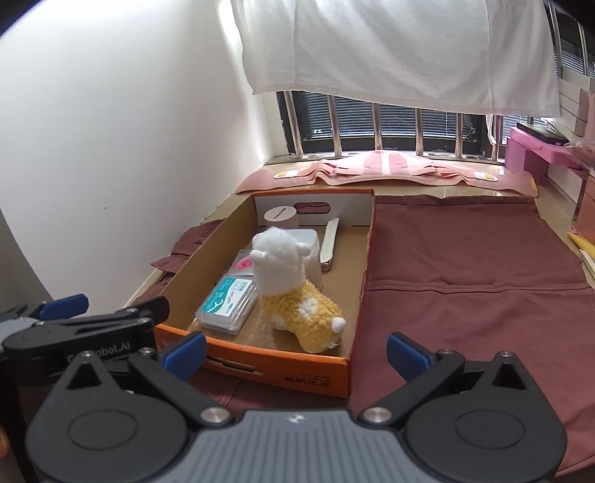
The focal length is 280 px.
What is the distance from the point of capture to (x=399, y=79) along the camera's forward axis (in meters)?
0.587

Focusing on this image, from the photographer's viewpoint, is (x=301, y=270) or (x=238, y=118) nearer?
(x=301, y=270)

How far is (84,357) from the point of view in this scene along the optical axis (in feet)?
0.216

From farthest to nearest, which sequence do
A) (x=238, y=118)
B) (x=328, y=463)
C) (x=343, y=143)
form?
(x=343, y=143)
(x=238, y=118)
(x=328, y=463)

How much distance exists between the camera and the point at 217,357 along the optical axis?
0.251 metres

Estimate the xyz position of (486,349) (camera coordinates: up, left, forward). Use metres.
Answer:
(-0.090, -0.210, 0.248)

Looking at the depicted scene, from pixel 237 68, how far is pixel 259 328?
801mm

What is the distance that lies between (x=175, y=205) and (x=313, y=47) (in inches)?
22.03

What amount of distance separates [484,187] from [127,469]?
75.1 centimetres

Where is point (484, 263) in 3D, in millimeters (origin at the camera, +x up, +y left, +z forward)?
(8, -282, 350)

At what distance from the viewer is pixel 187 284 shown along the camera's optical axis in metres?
0.348

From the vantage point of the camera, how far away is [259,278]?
282mm

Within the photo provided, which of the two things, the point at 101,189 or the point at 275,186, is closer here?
the point at 101,189

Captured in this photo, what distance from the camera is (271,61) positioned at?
1.987 feet

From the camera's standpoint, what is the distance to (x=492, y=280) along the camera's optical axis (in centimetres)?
32.1

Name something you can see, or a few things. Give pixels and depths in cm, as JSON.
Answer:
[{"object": "box", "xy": [312, 375], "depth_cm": 22.0}, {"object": "toy", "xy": [294, 286], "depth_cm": 28.4}]

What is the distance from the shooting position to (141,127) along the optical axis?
0.419 metres

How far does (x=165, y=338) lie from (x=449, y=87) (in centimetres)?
84.8
